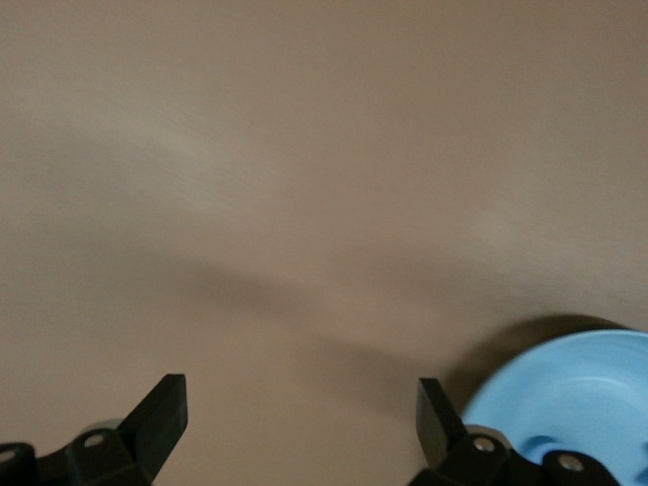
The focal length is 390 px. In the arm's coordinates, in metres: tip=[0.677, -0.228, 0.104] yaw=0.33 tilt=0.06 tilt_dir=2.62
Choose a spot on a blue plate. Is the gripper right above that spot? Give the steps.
Blue plate: pixel (572, 394)
Going straight down, the gripper lands at: (318, 331)
Offset right in the image ≈ 0.168 m
Offset up in the image ≈ -0.043 m
Image right, in the arm's axes = (cos(yaw), sin(yaw)) = (cos(0.33), sin(0.33)) = (0.946, 0.324)
Image up, in the arm's axes = (-sin(yaw), cos(yaw)) = (-0.324, 0.946)
Move = offset right × image right + offset up × image up = 0.168 × (0.946, 0.324) + (-0.043) × (-0.324, 0.946) = (0.173, 0.014) m
Goal = tip + move = (0.677, -0.228) + (0.173, 0.014) = (0.850, -0.214) m
Distance to move = √(0.173² + 0.014²) = 0.174 m
Lined up (within 0.02 m)? 0.174 ≥ 0.02, so no
